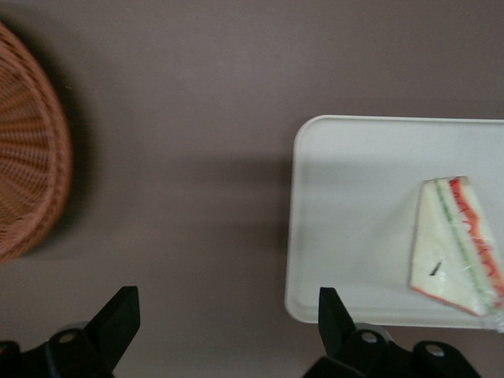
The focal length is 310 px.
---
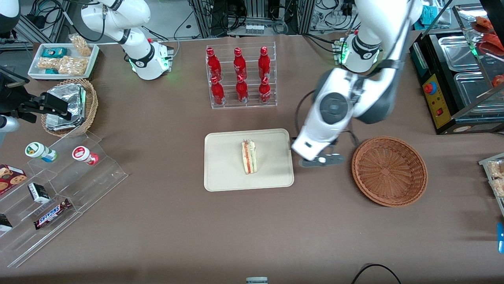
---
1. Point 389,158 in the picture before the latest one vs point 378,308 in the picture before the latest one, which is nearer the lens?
Point 389,158 in the picture before the latest one.
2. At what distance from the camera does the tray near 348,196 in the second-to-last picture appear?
About 36.3 centimeters.
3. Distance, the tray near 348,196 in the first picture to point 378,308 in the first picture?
About 16.2 centimeters.
